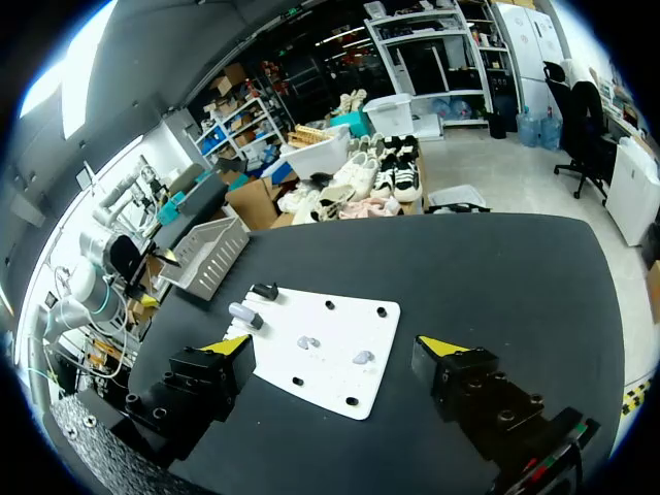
distance from point (231, 188) to the board near (361, 320) (metres): 3.189
distance from point (469, 318) to point (501, 368) (metres): 0.080
distance from point (394, 207) to point (249, 326) (metres): 0.569
distance from point (367, 356) to point (184, 153) (metres): 5.421
